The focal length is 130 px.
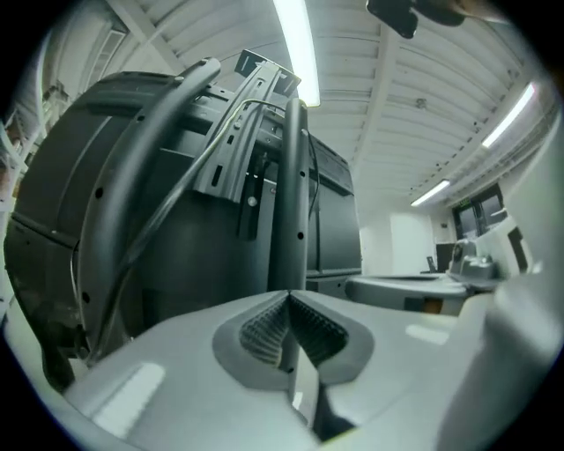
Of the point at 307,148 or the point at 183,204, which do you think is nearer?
the point at 183,204

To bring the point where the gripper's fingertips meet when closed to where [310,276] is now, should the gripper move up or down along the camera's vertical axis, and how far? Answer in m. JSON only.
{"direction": "down", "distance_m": 0.072}

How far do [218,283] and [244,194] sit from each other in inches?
5.96

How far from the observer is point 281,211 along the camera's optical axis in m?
0.169

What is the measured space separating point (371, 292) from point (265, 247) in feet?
0.573

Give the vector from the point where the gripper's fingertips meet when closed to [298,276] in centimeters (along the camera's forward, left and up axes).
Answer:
(4.1, -0.9, -0.7)

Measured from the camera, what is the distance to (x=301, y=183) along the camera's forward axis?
18.0 cm

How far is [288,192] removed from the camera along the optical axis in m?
0.173

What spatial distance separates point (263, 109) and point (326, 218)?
329mm

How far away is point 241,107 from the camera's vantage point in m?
0.198

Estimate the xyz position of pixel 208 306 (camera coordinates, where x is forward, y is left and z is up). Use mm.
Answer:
(162, 111, -120)

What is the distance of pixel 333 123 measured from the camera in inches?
58.37

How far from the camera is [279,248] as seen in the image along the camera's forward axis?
6.17 inches

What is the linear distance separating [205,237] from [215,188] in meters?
0.076

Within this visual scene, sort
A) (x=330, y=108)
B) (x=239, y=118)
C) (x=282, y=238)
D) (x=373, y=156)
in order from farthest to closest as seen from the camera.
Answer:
(x=373, y=156)
(x=330, y=108)
(x=239, y=118)
(x=282, y=238)

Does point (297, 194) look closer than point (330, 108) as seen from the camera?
Yes

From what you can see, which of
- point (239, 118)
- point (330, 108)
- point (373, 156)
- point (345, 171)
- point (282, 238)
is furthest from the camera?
point (373, 156)

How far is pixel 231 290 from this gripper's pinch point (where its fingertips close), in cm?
12.6

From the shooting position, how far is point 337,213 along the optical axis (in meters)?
0.434

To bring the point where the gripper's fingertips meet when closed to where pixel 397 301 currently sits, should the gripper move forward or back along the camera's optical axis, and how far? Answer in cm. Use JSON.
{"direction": "back", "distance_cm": 3.6}

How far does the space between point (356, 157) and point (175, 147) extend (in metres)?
2.514

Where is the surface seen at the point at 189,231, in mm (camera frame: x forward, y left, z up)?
(171, 138, -8)

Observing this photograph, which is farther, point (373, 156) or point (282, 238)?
point (373, 156)

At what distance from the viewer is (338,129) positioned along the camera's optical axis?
1.550 metres

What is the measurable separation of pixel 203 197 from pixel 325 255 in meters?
0.325

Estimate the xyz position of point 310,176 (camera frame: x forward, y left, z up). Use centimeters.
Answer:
(29.0, -6.0, 11.2)

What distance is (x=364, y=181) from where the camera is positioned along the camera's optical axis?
262.0cm
